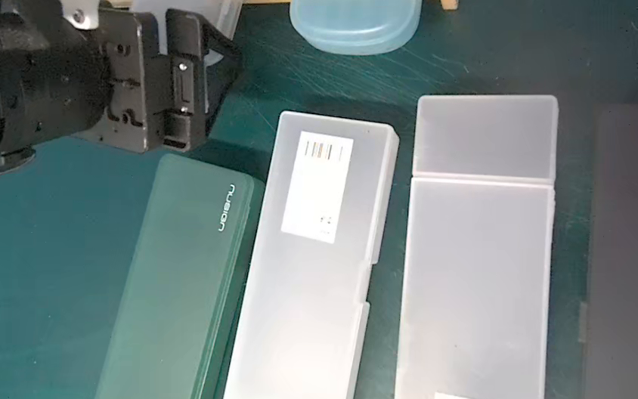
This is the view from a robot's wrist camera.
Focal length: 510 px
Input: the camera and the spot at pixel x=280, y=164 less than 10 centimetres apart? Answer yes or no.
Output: no
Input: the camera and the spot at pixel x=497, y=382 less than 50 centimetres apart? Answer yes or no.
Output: yes
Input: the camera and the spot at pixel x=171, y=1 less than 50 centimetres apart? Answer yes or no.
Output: yes
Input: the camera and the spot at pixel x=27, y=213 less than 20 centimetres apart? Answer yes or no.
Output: no
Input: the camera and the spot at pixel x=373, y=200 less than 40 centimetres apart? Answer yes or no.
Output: yes
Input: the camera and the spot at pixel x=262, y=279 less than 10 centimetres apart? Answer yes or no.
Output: no
